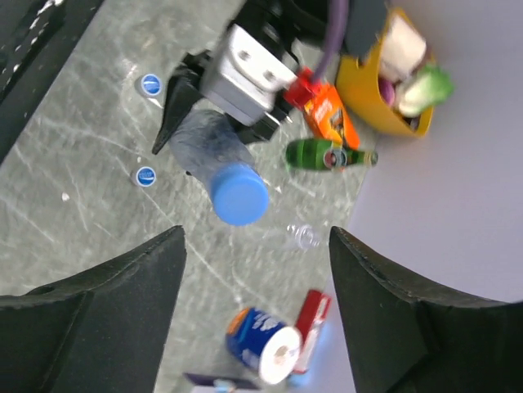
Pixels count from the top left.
Could you estimate the x, y, z coordinates of the dark green bottle relative to the camera? I'd like them in centimetres, and the axes are x right, y down, z forward.
[8.5, -7.6, 62.1]
What is the 3D position of the orange pack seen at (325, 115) relative to the camera, given as x, y, z in centimetres with axes x right, y down, z forward?
[12.8, -17.5, 70.8]
